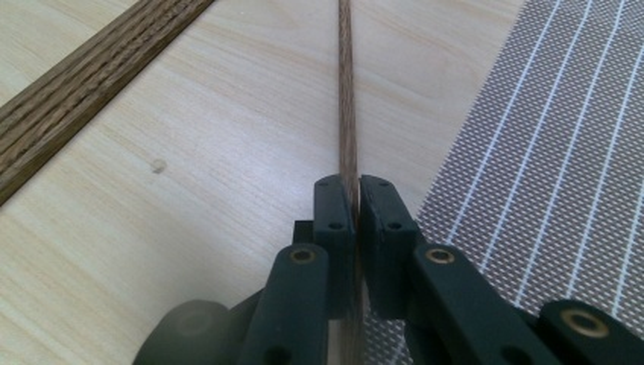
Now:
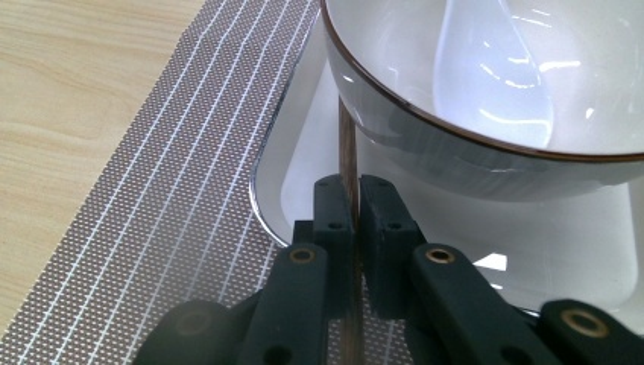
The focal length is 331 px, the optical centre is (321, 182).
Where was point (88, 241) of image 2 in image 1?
[456, 225]
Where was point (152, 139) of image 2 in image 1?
[513, 117]
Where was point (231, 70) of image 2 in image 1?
[602, 56]
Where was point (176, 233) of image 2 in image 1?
[574, 245]
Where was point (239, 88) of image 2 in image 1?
[618, 81]
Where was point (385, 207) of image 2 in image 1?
on the gripper
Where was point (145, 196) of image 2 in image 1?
[520, 187]
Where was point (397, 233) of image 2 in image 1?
on the gripper
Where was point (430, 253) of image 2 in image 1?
on the gripper
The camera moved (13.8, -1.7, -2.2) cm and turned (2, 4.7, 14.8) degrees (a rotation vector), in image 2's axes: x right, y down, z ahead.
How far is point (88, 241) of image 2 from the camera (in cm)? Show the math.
Match in image 1: (456, 225)
Lens distortion: small
Without the rotation = (456, 225) rotated by (-2, -4.7, -14.8) degrees = (434, 204)
Disparity in x = 434 − 88 = 346 px
Pixels from centre = 434 − 321 = 113 px
Depth = (focal length × move right − pixels from centre × move ahead) / disparity = (331 × 13.8 − 113 × (-2.2)) / 346 = (4567.8 − (-248.6)) / 346 = 4816.4 / 346 = 13.9 cm
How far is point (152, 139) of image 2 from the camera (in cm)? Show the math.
Match in image 1: (513, 117)
Lens distortion: small
Without the rotation = (513, 117) rotated by (-2, -4.7, -14.8) degrees = (457, 90)
Disparity in x = 457 − 152 = 305 px
Pixels from centre = 457 − 321 = 136 px
Depth = (focal length × move right − pixels from centre × move ahead) / disparity = (331 × 13.8 − 136 × (-2.2)) / 305 = (4567.8 − (-299.2)) / 305 = 4867 / 305 = 16.0 cm
